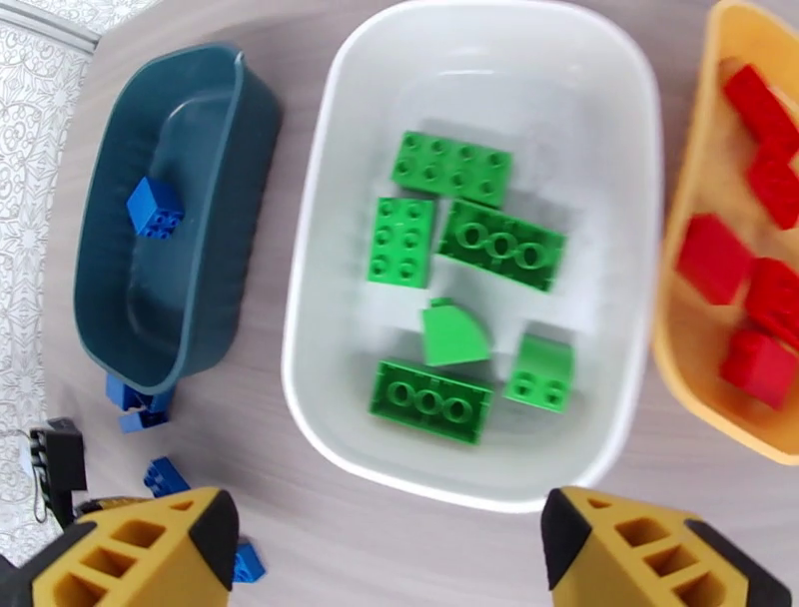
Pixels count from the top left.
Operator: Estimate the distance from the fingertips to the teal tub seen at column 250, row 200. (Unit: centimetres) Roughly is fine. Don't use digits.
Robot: Twenty-three centimetres
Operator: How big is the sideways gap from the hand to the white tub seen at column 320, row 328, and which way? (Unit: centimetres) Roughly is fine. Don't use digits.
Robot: Left four centimetres
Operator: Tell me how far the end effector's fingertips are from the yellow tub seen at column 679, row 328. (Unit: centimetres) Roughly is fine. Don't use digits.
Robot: Nineteen centimetres
